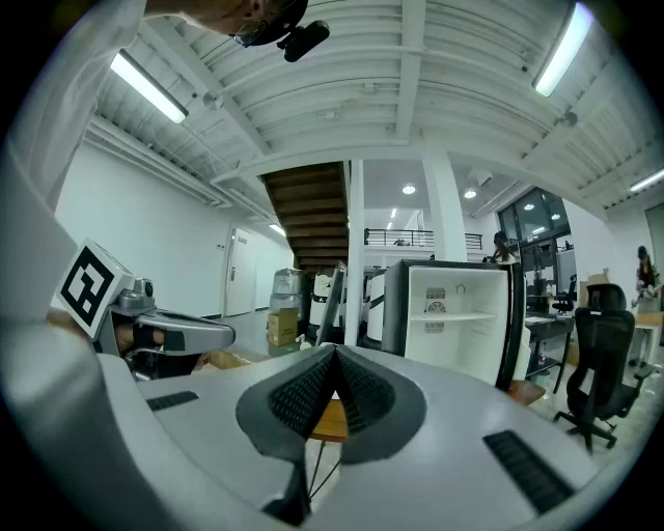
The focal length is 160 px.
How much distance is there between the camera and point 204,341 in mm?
127

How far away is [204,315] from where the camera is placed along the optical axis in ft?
13.467
